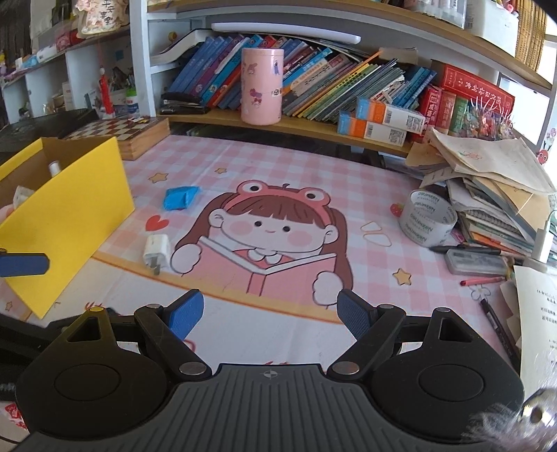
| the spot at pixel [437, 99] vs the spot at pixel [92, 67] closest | The spot at pixel [437, 99] |
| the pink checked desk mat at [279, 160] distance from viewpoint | 466 millimeters |
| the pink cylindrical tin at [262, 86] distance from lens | 443 millimeters |
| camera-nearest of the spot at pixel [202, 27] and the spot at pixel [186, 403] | The spot at pixel [186, 403] |
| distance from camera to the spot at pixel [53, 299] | 214 millimeters |
